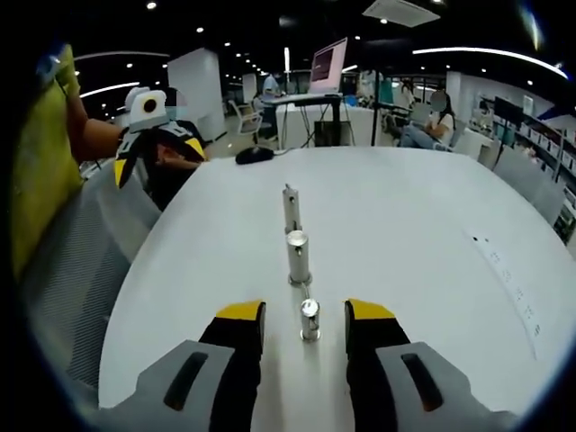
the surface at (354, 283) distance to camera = 7.8 inches
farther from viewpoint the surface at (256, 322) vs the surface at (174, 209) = the surface at (174, 209)
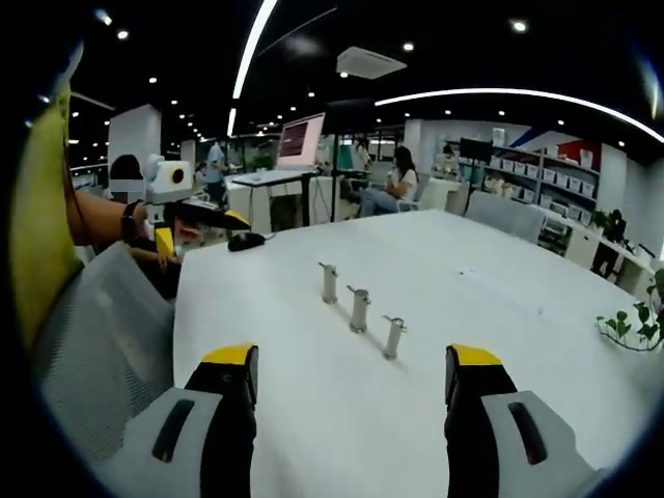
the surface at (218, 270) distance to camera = 17.5 inches
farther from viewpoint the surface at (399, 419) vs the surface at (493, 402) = the surface at (399, 419)
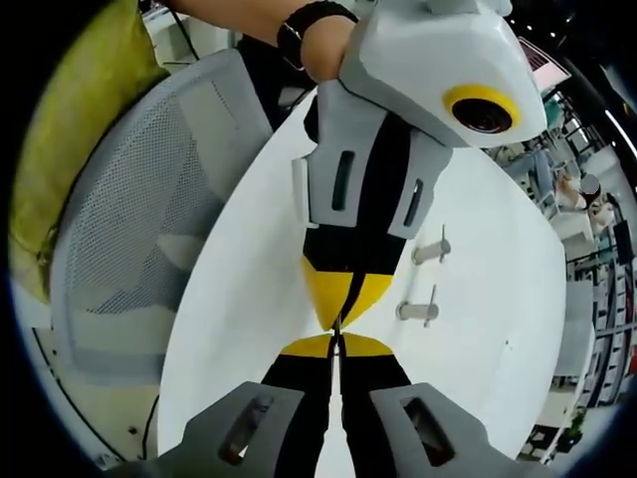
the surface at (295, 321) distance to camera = 9.2 inches
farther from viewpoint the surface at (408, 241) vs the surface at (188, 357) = the surface at (408, 241)
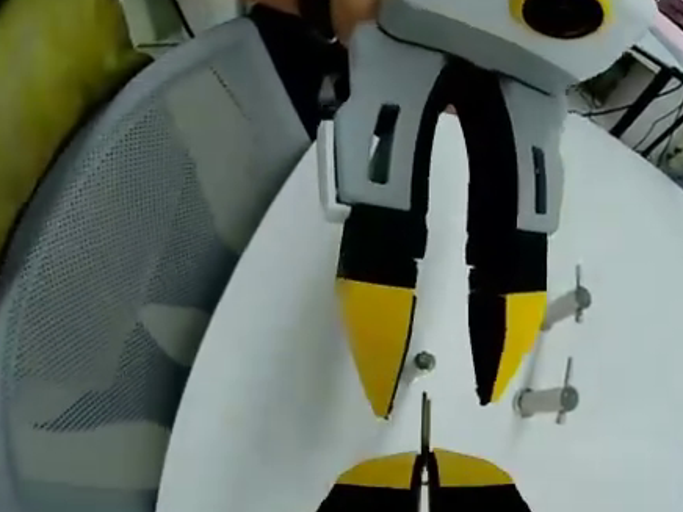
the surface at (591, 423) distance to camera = 8.5 inches
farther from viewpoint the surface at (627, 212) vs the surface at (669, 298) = the surface at (627, 212)
